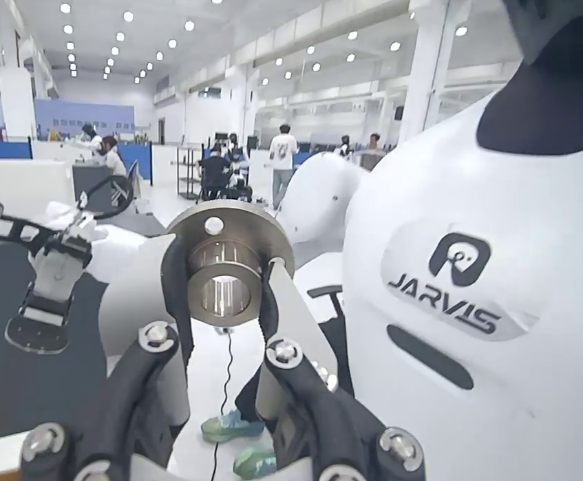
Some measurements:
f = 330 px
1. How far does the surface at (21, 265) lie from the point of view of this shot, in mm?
878 mm.
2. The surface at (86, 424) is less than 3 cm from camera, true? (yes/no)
No.
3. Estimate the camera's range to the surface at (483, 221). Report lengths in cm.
22.4 cm.
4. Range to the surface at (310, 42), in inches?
301.7 in.
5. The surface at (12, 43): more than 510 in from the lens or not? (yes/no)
No.
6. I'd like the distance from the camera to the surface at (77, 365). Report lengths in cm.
107.9 cm.
